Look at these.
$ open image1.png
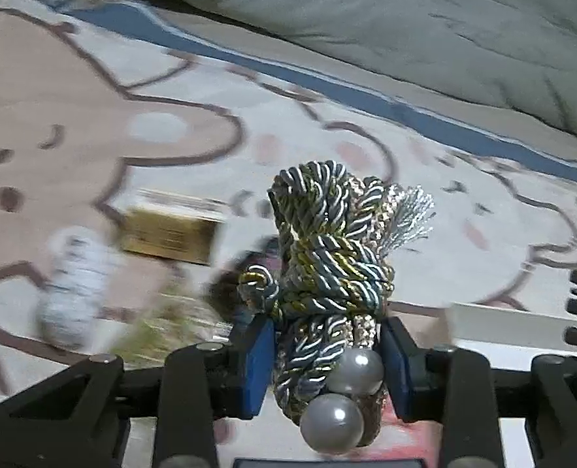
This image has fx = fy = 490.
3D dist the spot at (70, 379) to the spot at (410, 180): 518 mm.
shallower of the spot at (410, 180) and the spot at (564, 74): The spot at (410, 180).
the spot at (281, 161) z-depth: 509 mm.
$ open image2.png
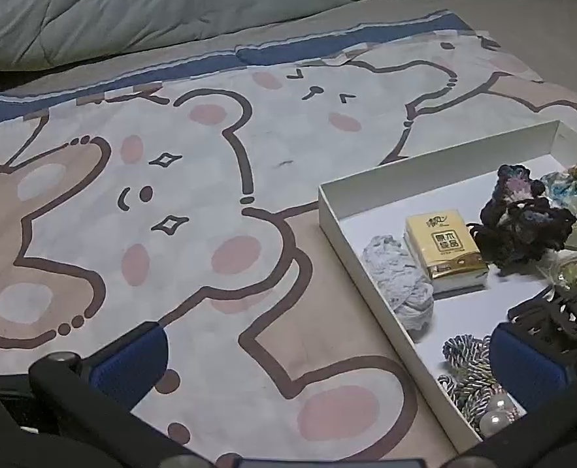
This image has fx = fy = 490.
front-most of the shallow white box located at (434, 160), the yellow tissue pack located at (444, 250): The yellow tissue pack.
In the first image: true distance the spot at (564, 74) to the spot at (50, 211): 894 mm.
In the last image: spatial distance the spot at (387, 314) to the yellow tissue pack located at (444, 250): 92 mm.
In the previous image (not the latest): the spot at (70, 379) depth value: 88 mm.
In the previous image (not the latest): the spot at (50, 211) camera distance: 383 mm.
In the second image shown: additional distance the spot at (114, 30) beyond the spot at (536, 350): 607 mm.
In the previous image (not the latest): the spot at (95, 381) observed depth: 88 mm.
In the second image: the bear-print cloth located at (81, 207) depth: 487 mm.
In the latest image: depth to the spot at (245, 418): 334 mm.
